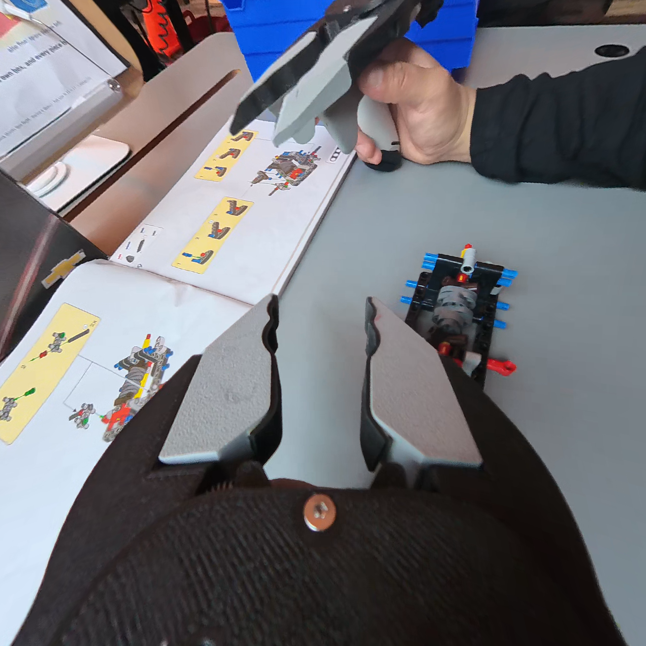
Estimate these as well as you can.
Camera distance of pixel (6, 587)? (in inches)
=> 6.2
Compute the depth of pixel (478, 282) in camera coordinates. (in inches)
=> 7.2
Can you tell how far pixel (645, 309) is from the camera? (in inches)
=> 7.2
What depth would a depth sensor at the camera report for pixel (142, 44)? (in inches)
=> 67.0
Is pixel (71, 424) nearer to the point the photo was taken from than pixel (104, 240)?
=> Yes
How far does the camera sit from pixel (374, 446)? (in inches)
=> 2.9
